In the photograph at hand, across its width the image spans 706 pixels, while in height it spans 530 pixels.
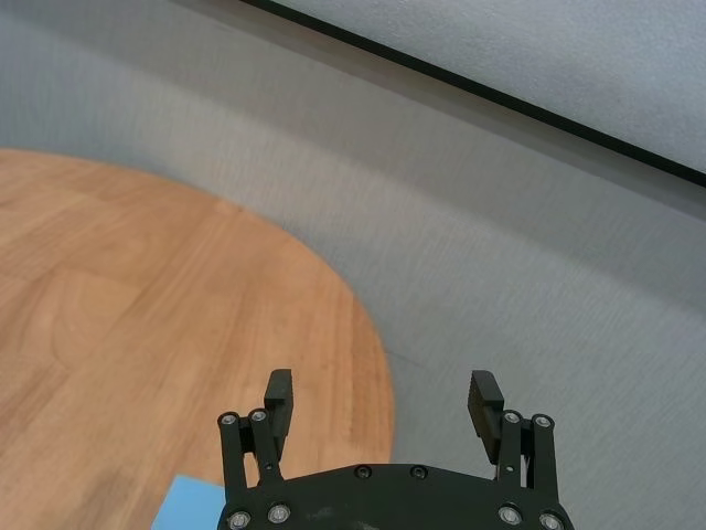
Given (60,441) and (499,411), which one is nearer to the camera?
(499,411)

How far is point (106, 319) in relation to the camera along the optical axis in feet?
1.106

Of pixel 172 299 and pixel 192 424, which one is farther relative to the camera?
pixel 172 299

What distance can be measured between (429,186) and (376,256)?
0.377ft

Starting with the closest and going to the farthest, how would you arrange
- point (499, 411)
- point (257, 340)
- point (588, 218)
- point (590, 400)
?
1. point (499, 411)
2. point (257, 340)
3. point (588, 218)
4. point (590, 400)

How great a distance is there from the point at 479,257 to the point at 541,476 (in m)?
0.432

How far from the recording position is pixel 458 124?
47.9 cm

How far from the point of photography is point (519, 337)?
558 millimetres

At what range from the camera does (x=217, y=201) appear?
58.0 centimetres

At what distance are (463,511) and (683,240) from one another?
497 millimetres

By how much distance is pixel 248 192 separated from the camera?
0.582m

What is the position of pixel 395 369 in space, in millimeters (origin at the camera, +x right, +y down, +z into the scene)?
(61, 146, 627)

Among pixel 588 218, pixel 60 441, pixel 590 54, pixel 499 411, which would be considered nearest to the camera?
pixel 499 411

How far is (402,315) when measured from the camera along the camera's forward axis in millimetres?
592

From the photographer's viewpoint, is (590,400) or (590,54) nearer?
(590,54)

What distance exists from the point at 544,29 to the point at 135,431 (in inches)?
18.87

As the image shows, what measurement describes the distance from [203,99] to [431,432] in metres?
0.564

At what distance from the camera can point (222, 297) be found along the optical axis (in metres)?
0.410

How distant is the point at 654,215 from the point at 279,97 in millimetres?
441

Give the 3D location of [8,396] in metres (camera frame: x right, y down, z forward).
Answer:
(-0.208, 0.078, 0.259)

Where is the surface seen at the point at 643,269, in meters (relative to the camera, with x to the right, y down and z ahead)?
(0.327, 0.003, 0.485)

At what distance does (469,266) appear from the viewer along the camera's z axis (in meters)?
0.540

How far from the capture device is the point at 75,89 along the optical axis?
58.8 centimetres
